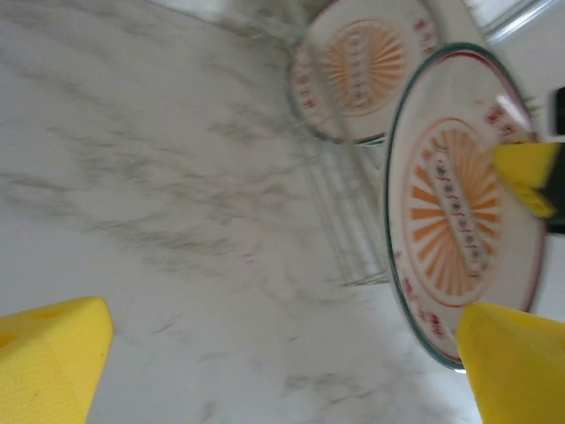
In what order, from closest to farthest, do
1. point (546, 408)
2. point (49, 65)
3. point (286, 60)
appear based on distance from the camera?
1. point (546, 408)
2. point (49, 65)
3. point (286, 60)

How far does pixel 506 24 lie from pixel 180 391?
0.82 metres

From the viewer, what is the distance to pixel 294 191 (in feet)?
1.41

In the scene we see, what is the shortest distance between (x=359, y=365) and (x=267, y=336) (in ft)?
0.42

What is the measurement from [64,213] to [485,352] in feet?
0.89

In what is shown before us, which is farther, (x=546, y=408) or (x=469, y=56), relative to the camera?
(x=469, y=56)

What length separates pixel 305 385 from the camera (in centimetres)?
32.5

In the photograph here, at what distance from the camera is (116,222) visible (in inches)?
10.76

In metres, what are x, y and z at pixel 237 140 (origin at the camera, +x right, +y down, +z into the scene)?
(-0.051, -0.081, 0.400)

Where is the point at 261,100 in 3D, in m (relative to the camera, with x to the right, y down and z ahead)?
(-0.026, -0.147, 0.460)

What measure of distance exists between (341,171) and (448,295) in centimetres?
32.2

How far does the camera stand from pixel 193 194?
0.33 m

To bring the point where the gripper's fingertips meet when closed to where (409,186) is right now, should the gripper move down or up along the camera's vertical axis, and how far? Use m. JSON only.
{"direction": "up", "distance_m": 0.043}

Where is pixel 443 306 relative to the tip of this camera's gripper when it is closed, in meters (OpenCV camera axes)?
(0.098, 0.029, 0.115)

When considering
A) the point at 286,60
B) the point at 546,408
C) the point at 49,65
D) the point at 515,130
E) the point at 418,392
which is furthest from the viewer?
the point at 286,60

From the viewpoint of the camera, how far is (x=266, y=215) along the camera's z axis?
1.255 ft

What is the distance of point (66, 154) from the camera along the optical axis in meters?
0.27

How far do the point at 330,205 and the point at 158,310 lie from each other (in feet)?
0.89

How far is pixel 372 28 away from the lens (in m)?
0.43

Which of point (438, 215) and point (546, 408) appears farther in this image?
point (438, 215)

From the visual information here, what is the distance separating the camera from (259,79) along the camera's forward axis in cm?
47.5

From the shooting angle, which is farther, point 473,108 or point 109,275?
point 109,275

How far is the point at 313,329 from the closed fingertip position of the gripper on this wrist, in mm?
283

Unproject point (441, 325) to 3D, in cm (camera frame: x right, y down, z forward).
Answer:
(9.3, 6.7, 20.0)

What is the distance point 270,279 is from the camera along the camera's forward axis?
0.35 meters

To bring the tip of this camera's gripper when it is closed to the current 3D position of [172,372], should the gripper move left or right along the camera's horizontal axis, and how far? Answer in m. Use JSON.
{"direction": "left", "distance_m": 0.082}

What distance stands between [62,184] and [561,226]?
37.7cm
